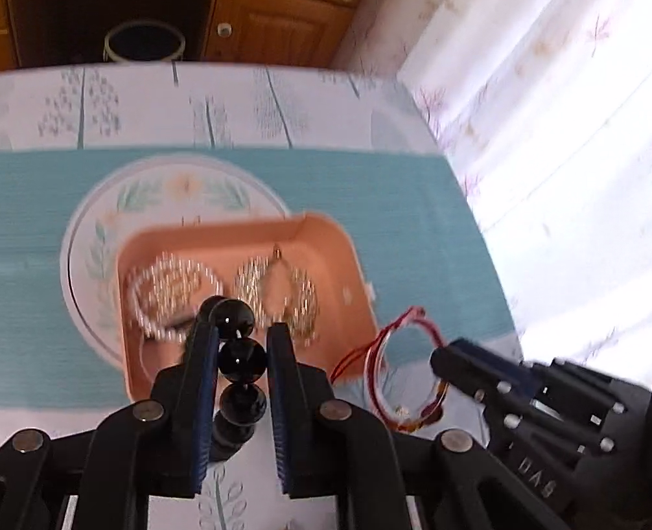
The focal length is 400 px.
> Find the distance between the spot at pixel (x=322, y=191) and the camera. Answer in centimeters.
Looks like 38.8 cm.
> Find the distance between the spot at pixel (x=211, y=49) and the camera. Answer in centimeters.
Looks like 84.7 cm.
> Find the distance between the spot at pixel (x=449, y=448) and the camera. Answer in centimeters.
Looks like 7.2 cm.
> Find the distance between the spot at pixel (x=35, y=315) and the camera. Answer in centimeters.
Looks like 23.7 cm.
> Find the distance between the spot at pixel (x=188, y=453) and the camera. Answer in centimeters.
Looks like 7.0 cm.
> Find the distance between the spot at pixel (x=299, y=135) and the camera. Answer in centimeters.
Looks like 40.8 cm.
